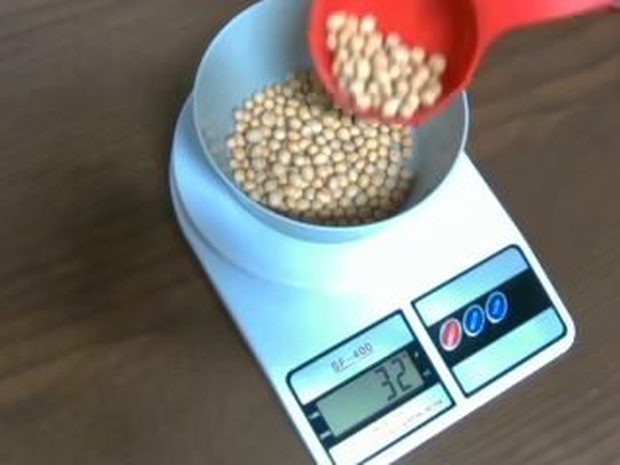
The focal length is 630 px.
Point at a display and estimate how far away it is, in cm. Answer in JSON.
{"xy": [392, 378], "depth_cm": 31.0}
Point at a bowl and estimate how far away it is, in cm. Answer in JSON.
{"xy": [258, 47], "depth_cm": 29.6}
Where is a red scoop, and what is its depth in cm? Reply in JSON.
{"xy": [448, 10], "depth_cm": 22.7}
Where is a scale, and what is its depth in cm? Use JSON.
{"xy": [400, 320], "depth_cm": 31.5}
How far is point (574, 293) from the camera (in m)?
0.351
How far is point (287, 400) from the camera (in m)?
0.300
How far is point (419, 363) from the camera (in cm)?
31.3
